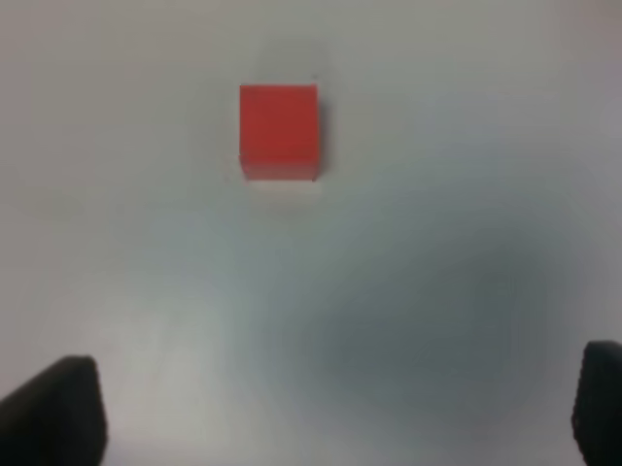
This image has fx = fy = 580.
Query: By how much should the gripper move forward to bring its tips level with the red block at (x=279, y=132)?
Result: 0.169 metres
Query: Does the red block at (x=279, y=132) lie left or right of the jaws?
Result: left
